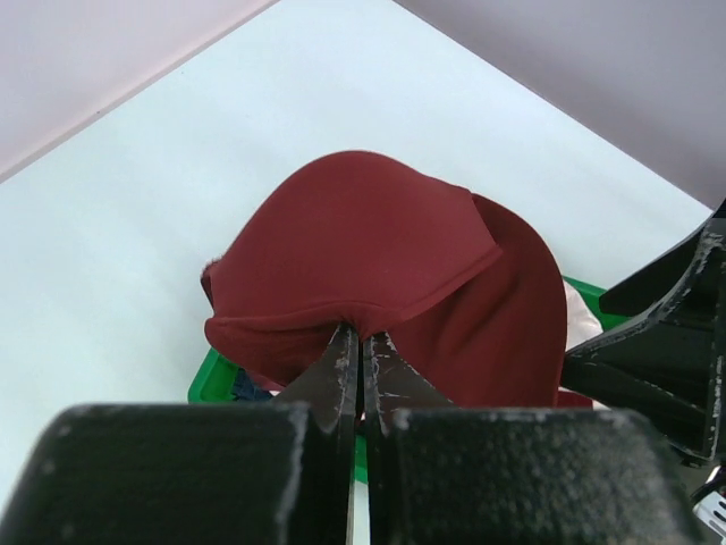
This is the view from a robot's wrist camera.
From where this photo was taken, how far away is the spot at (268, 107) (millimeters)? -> ~593 millimeters
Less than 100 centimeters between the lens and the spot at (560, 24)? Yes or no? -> yes
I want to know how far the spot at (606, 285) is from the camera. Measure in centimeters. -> ~50.3 centimeters
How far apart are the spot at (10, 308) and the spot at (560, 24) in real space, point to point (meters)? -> ~0.733 meters
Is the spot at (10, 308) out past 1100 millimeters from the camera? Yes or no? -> no
